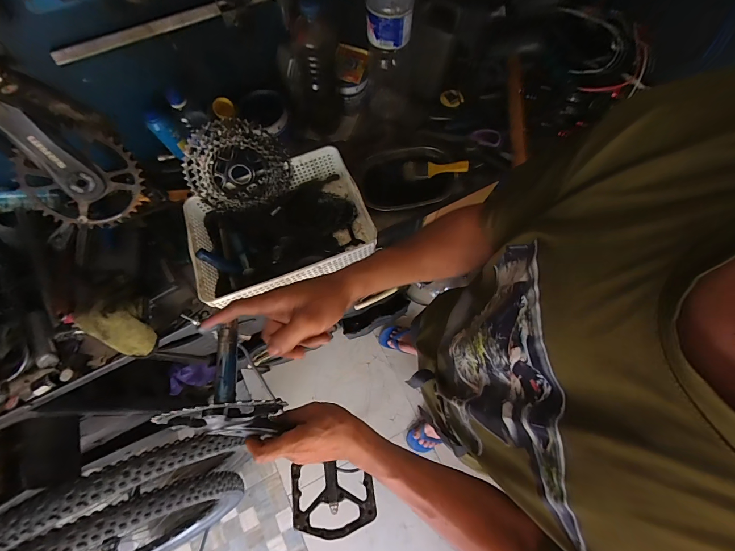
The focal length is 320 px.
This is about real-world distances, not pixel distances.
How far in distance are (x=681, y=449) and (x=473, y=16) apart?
0.87 meters

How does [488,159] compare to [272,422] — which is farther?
[488,159]

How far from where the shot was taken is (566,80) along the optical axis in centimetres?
71.1

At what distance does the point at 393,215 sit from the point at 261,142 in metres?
0.29

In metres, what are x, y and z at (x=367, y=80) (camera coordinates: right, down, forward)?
(-0.001, -0.440, 0.731)

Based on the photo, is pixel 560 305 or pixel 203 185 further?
pixel 203 185

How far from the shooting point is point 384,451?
413 millimetres

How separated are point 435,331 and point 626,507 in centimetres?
42.7

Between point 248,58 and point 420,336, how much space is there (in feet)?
2.08

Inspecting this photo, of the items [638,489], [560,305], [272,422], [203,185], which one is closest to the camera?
[638,489]

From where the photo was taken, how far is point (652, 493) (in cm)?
17.8

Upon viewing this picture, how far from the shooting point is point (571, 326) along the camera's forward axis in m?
0.23

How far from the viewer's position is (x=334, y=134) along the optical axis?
778 millimetres

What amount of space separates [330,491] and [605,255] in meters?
0.44

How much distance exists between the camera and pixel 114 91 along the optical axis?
0.62m

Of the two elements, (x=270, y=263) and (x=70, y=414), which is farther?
(x=70, y=414)

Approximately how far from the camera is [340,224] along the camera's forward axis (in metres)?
0.66

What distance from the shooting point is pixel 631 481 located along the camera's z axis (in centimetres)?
18.6

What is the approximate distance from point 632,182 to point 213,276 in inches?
24.03

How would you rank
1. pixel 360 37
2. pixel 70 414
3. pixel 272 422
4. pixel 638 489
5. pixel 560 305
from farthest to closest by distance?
1. pixel 70 414
2. pixel 360 37
3. pixel 272 422
4. pixel 560 305
5. pixel 638 489

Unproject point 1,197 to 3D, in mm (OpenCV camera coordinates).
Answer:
(-733, -155, 650)

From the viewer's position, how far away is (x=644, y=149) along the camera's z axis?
0.21 meters

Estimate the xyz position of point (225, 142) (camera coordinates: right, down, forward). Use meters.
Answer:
(-0.260, -0.243, 0.595)
